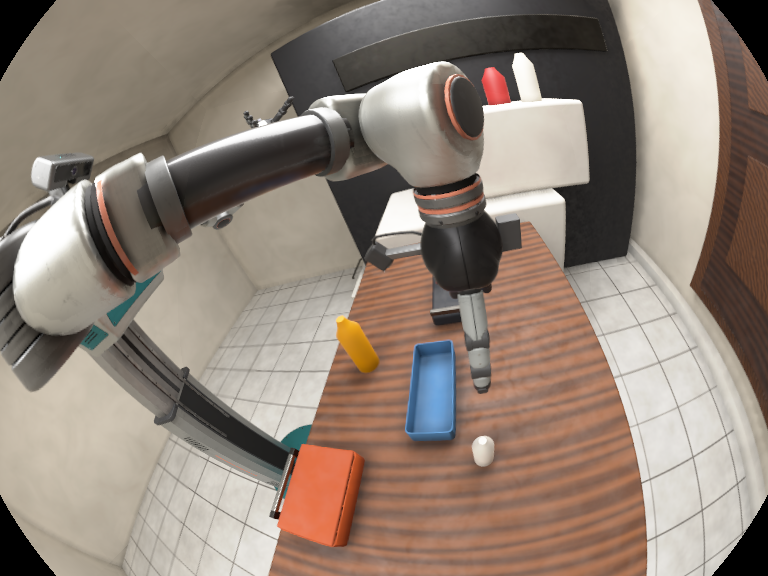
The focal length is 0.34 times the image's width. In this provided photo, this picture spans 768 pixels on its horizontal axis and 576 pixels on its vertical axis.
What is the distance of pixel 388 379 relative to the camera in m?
0.606

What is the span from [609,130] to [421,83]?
1853 millimetres

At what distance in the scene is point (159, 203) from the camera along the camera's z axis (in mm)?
99

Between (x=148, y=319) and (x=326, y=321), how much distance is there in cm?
178.2

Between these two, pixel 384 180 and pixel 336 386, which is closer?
pixel 336 386

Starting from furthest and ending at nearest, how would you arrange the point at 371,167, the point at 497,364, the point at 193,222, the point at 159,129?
the point at 159,129 > the point at 497,364 > the point at 371,167 > the point at 193,222

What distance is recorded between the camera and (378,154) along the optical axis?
187 mm

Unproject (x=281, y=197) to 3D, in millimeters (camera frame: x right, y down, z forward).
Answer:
(-1027, -906, 2392)

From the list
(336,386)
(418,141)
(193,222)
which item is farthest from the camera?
(336,386)

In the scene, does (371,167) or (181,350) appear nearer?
(371,167)

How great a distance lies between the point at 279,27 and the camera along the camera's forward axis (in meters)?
1.192

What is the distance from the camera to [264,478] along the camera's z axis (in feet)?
2.673

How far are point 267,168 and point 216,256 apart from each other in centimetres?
322.4

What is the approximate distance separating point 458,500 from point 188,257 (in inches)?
121.58

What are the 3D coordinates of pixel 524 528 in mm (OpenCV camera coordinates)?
(226, 387, 252)

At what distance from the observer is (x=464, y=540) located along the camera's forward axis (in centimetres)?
27.4

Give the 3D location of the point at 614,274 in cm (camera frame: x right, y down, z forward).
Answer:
(173.1, -10.1, 143.9)

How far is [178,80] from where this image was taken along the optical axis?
1123 millimetres

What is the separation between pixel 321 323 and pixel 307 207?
3.733 feet

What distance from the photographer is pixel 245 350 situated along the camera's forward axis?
2.315 metres

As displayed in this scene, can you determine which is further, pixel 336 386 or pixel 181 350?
pixel 181 350

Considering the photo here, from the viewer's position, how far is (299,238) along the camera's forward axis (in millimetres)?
2680

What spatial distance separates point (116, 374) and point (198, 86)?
8.110 ft
